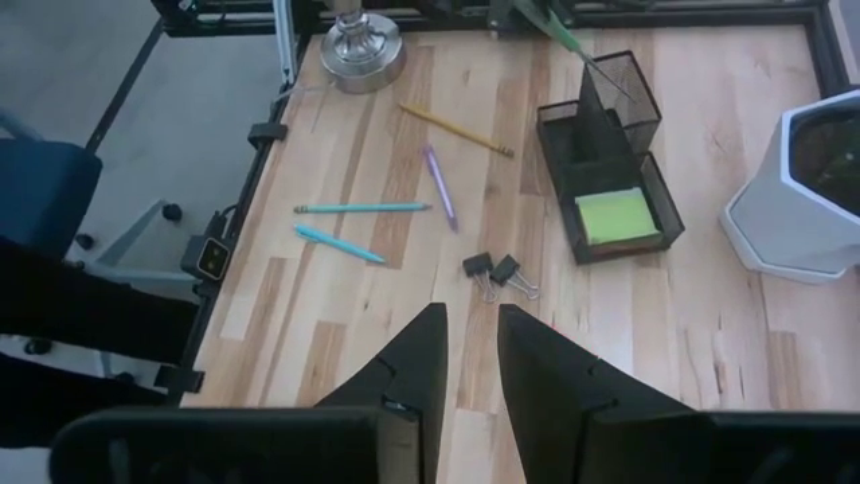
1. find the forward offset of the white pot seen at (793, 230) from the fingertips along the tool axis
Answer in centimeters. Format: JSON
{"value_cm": 27.1}
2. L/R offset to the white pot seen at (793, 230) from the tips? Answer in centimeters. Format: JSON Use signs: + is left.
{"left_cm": -31.5}
